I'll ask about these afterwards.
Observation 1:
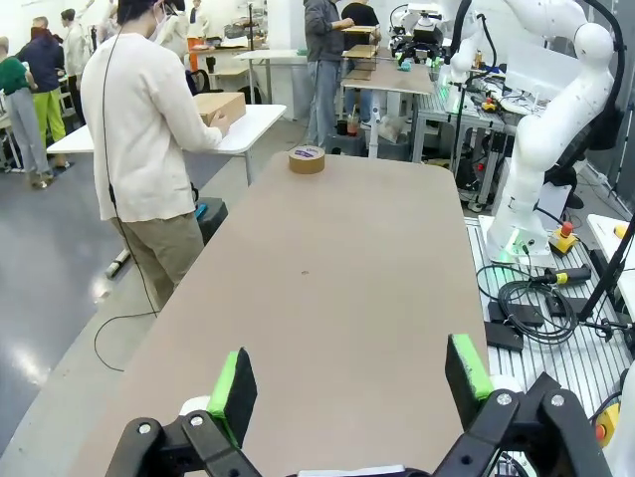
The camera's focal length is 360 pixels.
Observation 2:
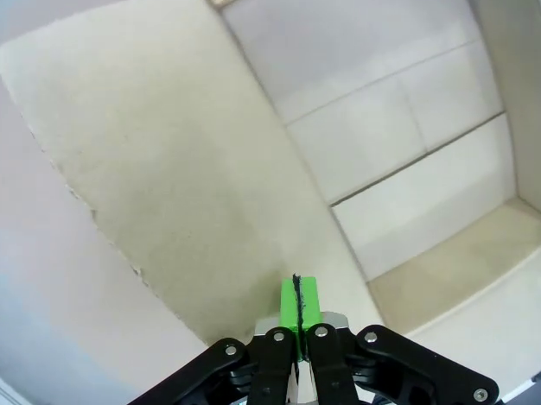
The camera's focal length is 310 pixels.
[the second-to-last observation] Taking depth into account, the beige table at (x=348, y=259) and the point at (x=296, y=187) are 33.6 centimetres apart.
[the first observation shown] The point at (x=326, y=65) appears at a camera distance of 268.2 centimetres.
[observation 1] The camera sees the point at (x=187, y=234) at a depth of 119.1 centimetres.
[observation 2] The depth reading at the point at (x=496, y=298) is 26.3 centimetres.
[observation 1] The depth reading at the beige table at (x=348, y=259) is 75.8 centimetres.
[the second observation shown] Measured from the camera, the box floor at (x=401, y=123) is 28.9 centimetres away.
